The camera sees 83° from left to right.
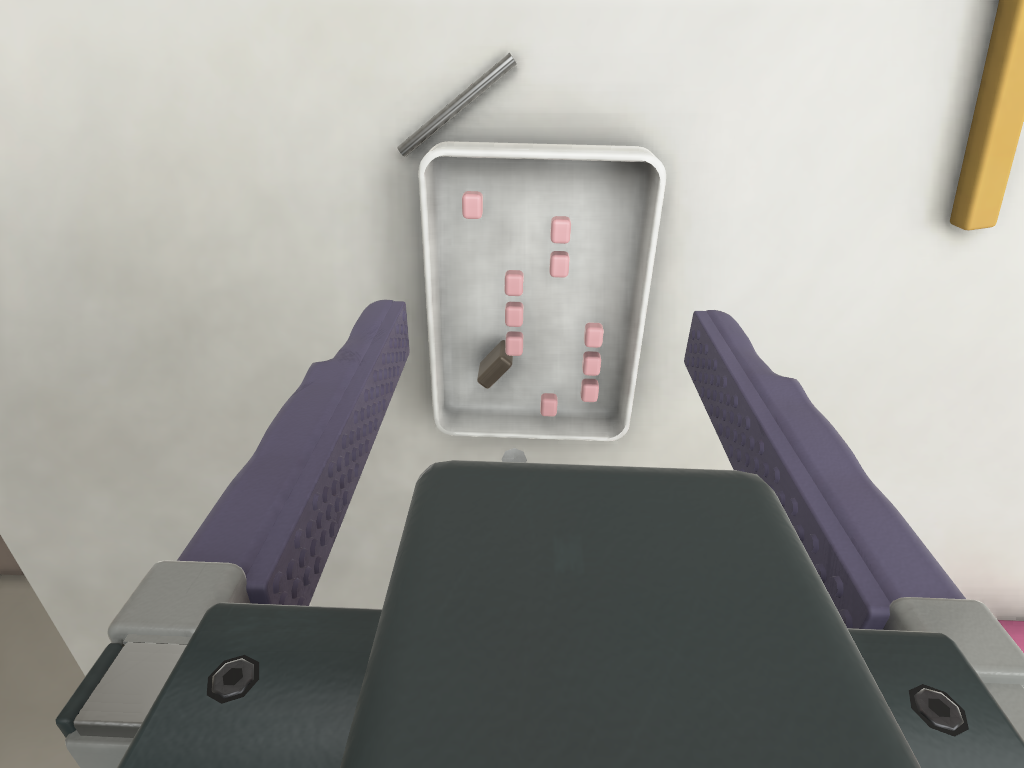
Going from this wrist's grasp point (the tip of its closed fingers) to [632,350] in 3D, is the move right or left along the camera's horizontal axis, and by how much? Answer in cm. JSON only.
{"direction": "right", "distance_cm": 4.7}

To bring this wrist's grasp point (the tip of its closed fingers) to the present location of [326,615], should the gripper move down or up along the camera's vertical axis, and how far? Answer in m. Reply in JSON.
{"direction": "down", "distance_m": 0.040}

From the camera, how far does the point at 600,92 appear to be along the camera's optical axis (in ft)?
0.783

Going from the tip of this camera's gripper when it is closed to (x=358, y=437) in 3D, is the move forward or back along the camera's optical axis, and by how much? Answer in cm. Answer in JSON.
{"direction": "back", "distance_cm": 4.8}

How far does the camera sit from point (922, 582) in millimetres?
80

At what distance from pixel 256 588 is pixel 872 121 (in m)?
0.282

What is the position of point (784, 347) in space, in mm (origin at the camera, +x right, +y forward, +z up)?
(139, 295, 19)

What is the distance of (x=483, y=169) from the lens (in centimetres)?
25.3

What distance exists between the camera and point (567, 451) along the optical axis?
13.13 inches

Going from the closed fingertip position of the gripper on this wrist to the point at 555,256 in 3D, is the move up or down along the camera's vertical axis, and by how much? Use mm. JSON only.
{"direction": "up", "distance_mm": 38}

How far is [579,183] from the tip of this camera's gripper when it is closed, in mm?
115

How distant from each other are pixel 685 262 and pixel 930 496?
21.7cm

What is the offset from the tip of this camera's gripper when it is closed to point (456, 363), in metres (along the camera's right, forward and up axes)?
(-0.039, 0.135, -0.004)

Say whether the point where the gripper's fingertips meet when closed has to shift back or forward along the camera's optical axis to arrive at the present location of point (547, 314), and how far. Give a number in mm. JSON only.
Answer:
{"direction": "forward", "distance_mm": 119}

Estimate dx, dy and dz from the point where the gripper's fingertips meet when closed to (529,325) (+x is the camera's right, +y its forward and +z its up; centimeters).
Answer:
(-0.2, 12.3, 1.4)

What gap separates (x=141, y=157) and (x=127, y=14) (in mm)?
55

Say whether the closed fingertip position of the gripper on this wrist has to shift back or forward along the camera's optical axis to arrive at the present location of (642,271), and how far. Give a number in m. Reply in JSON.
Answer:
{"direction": "forward", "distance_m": 0.091}

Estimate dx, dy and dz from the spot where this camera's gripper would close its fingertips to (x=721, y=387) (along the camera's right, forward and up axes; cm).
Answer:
(4.0, -3.0, -1.6)

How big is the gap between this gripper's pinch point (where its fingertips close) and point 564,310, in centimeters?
12.1

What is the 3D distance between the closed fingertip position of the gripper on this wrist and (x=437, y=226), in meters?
0.120
